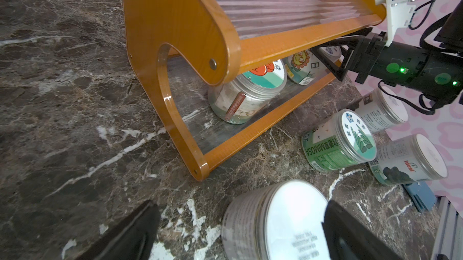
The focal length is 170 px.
How far in front of the tool tip does the sunflower-lidded jar seen at column 301, row 66 sit along the gripper's pointing direction, ignoring sideways offset? Answer: 0.293 m
left or right for the sunflower-lidded jar seen at column 301, row 66 Answer: right
